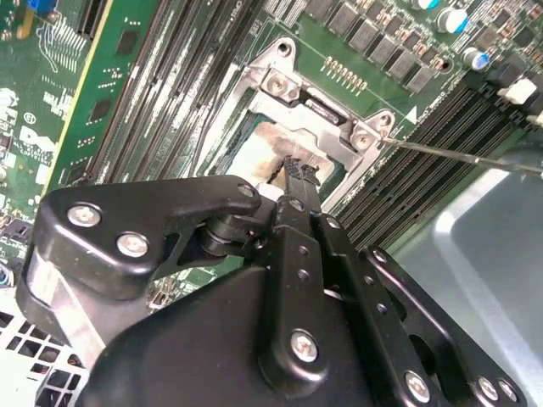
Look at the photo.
Input: Between the point at 366,299 and the metal cpu cover at 318,105, which is further from where the shot was taken?
Output: The metal cpu cover at 318,105
Input: distance camera the point at 166,227
Report lengths in centimetres.
Output: 8.1 cm
Input: How far is the point at 264,27 from where the picture was taken in centimetres?
Output: 13.3 cm
Input: Okay, the point at 112,315 versus the point at 400,161: which one's closer to the camera?
Output: The point at 112,315
Input: Is the point at 157,224 more in the foreground than the point at 478,247? Write 1 for yes and 0 for no.
Output: 1
Input: How far apart, point to point, are the point at 264,27 and the metal cpu cover at 318,105 in centimetres?
Output: 3.9 cm
Input: Taking depth into account, what's the distance between the point at 366,299 and the point at 112,315 in centimetres?
Output: 5.8 cm
